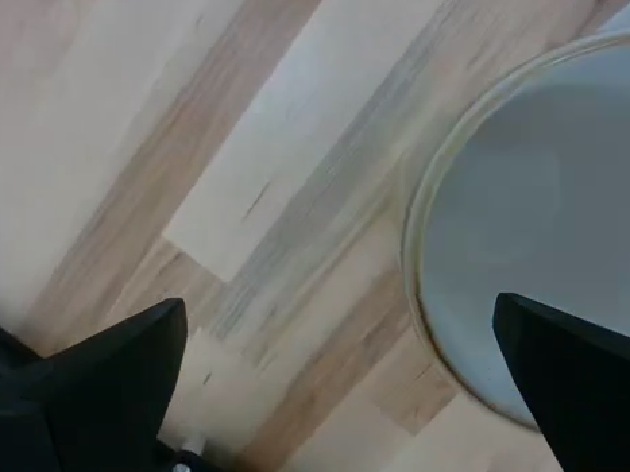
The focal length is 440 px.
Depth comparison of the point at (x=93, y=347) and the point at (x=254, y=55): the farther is the point at (x=254, y=55).
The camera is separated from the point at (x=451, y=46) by 19.7 cm.
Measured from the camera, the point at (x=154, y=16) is 20.0 cm away.
